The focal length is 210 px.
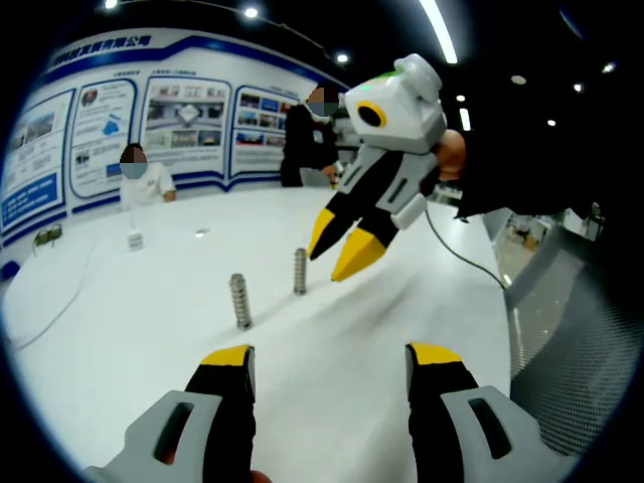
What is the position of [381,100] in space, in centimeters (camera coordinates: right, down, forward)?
(4.0, -10.7, 12.5)

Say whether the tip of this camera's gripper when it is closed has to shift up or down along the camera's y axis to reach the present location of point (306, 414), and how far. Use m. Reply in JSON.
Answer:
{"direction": "down", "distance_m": 0.060}

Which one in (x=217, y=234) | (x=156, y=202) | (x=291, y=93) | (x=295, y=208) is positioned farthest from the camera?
(x=291, y=93)

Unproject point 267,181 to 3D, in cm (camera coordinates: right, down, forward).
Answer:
(-72.3, -79.6, 244.1)

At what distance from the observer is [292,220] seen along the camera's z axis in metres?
0.585

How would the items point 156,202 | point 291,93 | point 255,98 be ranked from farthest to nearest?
point 291,93
point 255,98
point 156,202

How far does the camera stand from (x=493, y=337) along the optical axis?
0.185m

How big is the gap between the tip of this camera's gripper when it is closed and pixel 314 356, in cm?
6.9

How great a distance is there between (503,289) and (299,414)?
1.314 feet

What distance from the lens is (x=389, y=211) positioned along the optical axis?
0.155m

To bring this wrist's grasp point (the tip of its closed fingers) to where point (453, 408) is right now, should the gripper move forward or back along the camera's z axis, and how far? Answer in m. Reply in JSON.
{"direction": "back", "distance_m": 0.071}

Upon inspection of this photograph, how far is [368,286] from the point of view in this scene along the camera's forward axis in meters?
0.293

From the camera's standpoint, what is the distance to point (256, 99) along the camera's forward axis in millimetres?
1899

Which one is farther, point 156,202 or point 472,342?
point 156,202

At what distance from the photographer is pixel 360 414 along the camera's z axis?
119 mm

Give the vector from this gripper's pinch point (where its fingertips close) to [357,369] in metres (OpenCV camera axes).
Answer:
(0.023, 0.046, 0.044)

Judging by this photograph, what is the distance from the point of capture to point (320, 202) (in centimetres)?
89.4

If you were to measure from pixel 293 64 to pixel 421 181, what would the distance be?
119.41 inches

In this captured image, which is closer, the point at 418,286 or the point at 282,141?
the point at 418,286

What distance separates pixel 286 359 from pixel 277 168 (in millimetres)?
2623

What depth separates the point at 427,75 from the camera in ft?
0.341

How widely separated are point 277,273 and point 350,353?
0.557 feet

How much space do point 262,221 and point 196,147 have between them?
1.794 m

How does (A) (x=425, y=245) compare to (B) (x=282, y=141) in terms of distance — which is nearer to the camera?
(A) (x=425, y=245)

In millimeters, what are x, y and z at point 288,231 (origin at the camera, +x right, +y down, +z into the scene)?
(-88, -35, 486)

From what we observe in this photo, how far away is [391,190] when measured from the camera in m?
0.162

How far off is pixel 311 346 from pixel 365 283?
0.144 meters
